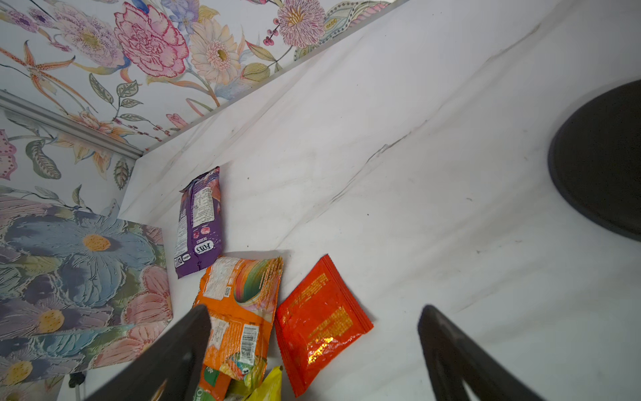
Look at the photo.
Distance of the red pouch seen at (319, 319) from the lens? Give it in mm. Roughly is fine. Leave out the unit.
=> 233
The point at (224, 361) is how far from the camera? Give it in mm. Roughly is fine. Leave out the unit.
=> 253
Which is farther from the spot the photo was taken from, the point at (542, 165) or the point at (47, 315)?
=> point at (47, 315)
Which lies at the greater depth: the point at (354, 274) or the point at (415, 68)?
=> point at (415, 68)
